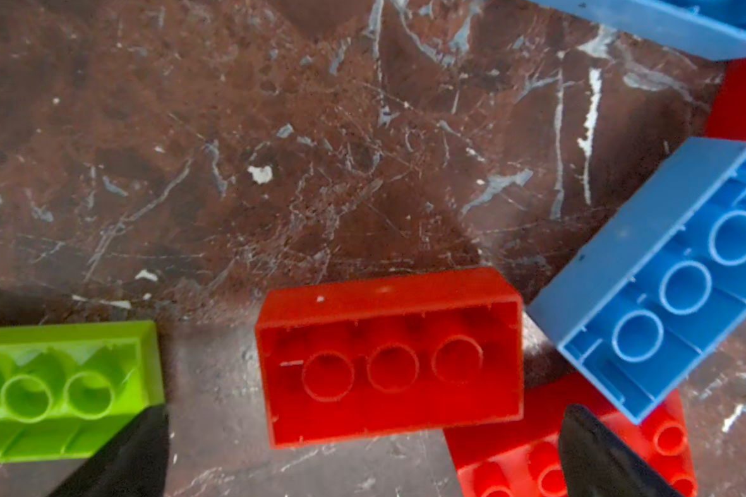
in the frame, does the upturned blue brick at 678,280 sit left or right of the upturned lime green brick at 21,395? Return JSON.
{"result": "right"}
The upturned blue brick at 678,280 is where the studs-up red brick at 514,496 has to end up. Which way does it move, left or right? Return JSON.
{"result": "right"}
In terms of the image's left and right, which way does the upturned red brick at 388,357 go to reach the upturned lime green brick at 21,395? Return JSON.
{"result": "left"}
In the image, going from the upturned blue brick at 678,280 to the upturned red brick at 388,357, is the direction up or down? Return JSON.
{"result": "down"}
If the upturned lime green brick at 21,395 is your reference, is the studs-up red brick at 514,496 up or down in this image? Return JSON.
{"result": "down"}
